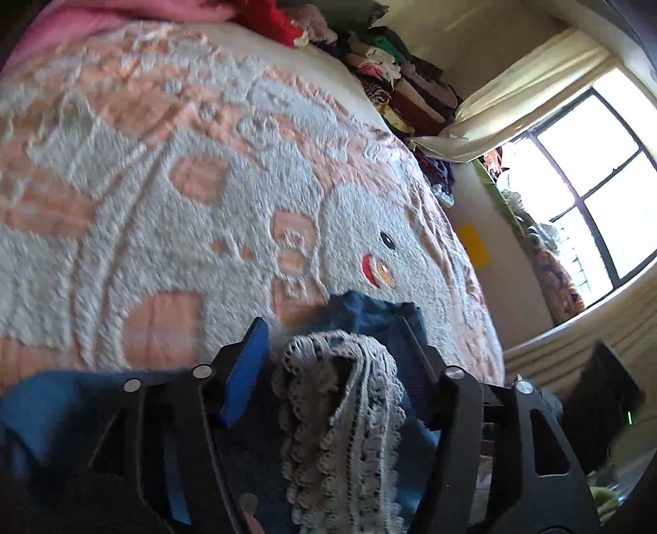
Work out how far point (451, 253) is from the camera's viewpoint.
18.4 inches.
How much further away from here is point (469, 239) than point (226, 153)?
55.3 inches.
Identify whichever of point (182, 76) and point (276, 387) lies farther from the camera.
Point (182, 76).
